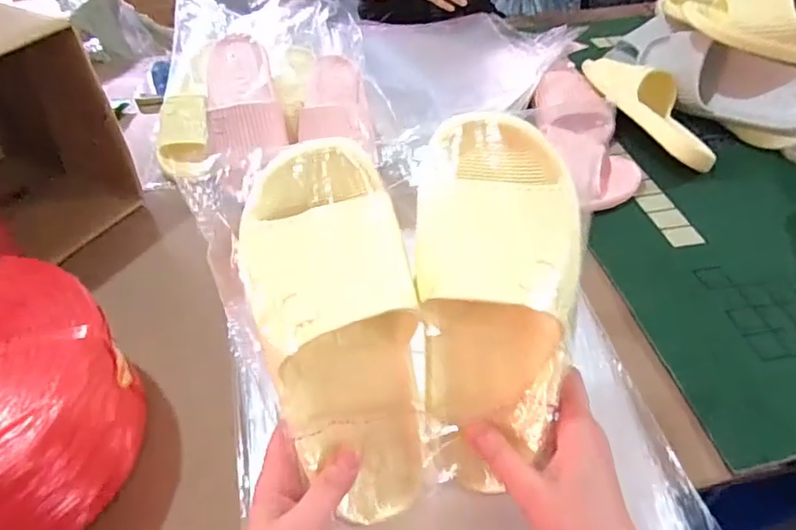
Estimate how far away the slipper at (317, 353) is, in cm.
35.5
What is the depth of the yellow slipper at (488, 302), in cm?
35.7
